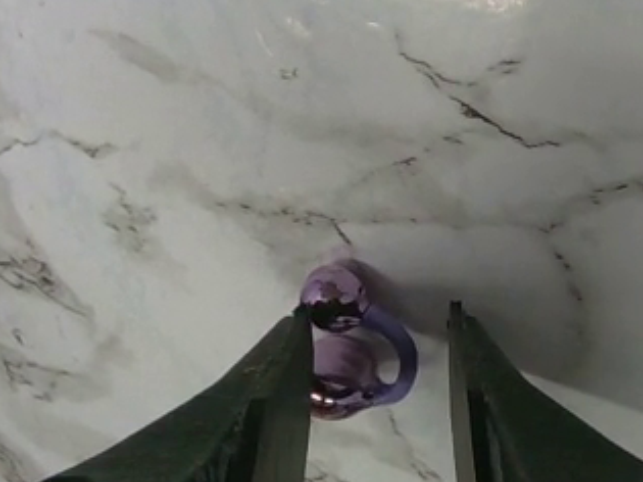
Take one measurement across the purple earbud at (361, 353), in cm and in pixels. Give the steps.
Real span ≈ 2.7 cm
Edge pixels: (353, 270), (366, 406)
Span in pixels = √((366 - 353)² + (406 - 270)²) = 137 px
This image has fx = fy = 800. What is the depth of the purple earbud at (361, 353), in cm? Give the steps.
Distance from the camera = focal length × real span / span in pixels = 800 × 2.7 / 137 = 15.8 cm
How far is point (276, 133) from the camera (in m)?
0.146
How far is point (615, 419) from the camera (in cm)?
14.8
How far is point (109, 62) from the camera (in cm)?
15.4
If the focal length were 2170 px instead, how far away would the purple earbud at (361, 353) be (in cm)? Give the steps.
Distance from the camera = focal length × real span / span in pixels = 2170 × 2.7 / 137 = 42.8 cm
